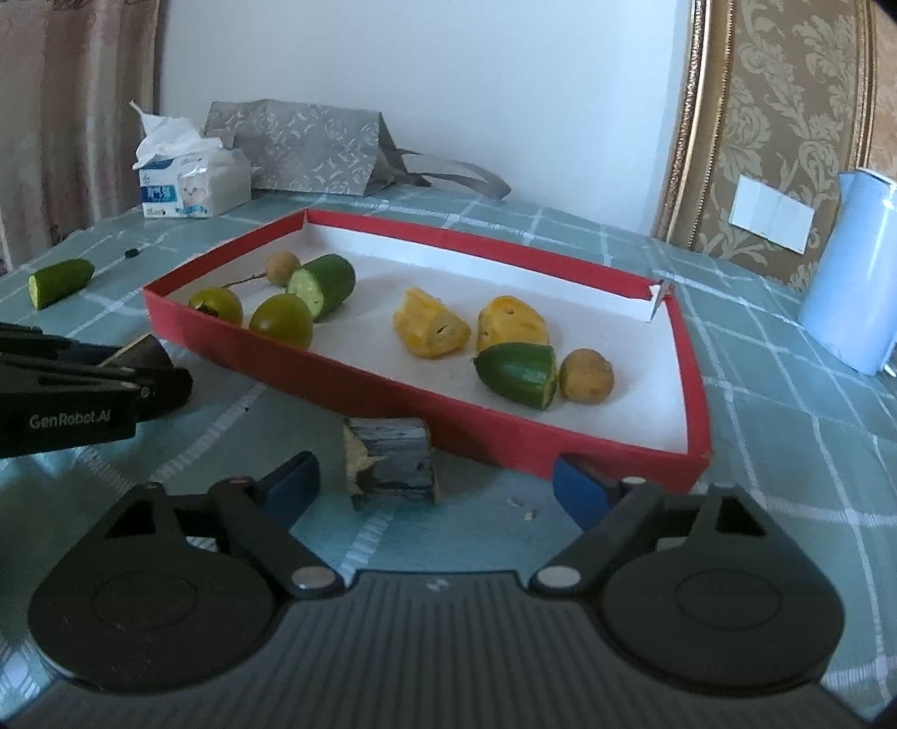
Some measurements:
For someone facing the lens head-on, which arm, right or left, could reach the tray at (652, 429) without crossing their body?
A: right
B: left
B
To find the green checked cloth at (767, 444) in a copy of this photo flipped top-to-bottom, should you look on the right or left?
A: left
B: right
B
